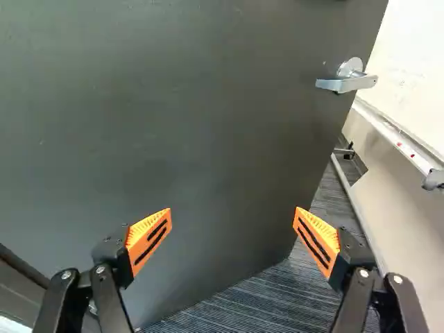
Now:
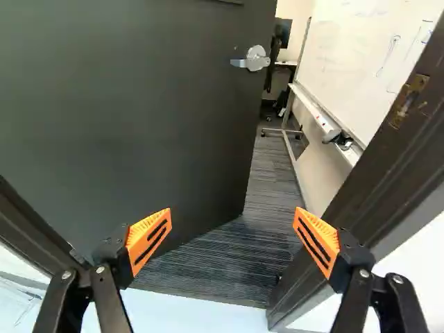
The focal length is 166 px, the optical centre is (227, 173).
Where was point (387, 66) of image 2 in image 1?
out of view
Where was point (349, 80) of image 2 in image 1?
out of view
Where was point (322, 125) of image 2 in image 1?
[411, 156]
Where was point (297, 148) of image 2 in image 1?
[350, 171]
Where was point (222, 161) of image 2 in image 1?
[276, 206]
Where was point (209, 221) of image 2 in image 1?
[248, 269]
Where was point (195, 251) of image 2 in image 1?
[231, 306]
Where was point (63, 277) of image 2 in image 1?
on the gripper
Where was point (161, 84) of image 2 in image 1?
[217, 119]
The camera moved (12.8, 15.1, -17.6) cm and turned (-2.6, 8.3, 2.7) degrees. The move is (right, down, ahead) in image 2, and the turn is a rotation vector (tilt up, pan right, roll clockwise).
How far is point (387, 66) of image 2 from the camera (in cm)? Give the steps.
Match in image 1: out of view, so can't triangulate
Depth ≈ 64.1 cm
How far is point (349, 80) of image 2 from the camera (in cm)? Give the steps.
Match in image 1: out of view, so can't triangulate
Depth ≈ 87.8 cm
